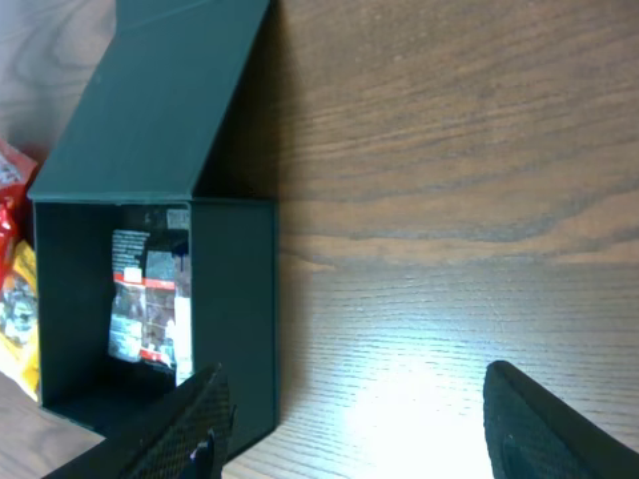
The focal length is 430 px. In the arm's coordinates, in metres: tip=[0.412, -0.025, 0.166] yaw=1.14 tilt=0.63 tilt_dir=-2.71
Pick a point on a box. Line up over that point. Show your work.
Box: pixel (129, 161)
Where the gripper would land: (502, 288)
Gap right in the image ≈ -0.241 m
Gap up in the image ≈ 0.081 m
Image right, in the arm's axes = (cos(yaw), sin(yaw)) = (cos(1.14), sin(1.14)) = (0.418, 0.909)
Image up, in the arm's axes = (-sin(yaw), cos(yaw)) = (-0.909, 0.418)
Move = gap right * image right + gap up * image up = -0.241 * (0.418, 0.909) + 0.081 * (-0.909, 0.418) = (-0.174, -0.185) m
Goal = tip + move = (0.412, -0.025) + (-0.174, -0.185) = (0.238, -0.210) m
Distance to move = sqrt((-0.174)^2 + (-0.185)^2) = 0.254 m
Lined up before moving (within 0.02 m)? 0.254 >= 0.02, so no
